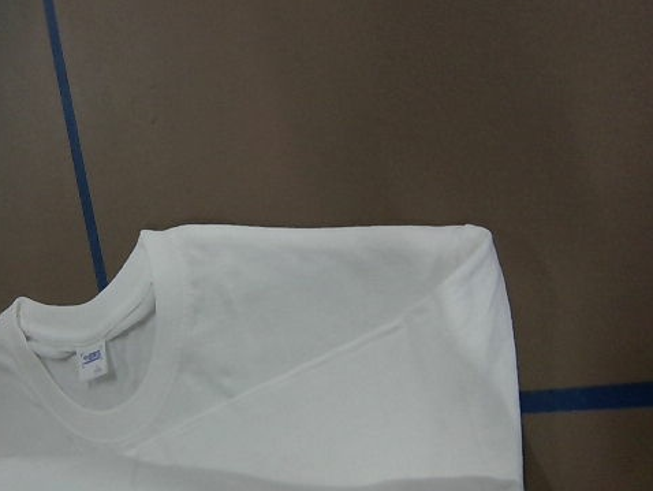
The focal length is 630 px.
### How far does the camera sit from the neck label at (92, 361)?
42.0 centimetres

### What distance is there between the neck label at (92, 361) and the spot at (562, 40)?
34.0 centimetres

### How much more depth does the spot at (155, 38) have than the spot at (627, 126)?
12.3 centimetres

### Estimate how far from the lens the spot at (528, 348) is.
28.1 centimetres

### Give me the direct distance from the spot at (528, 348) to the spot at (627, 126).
10.0 centimetres

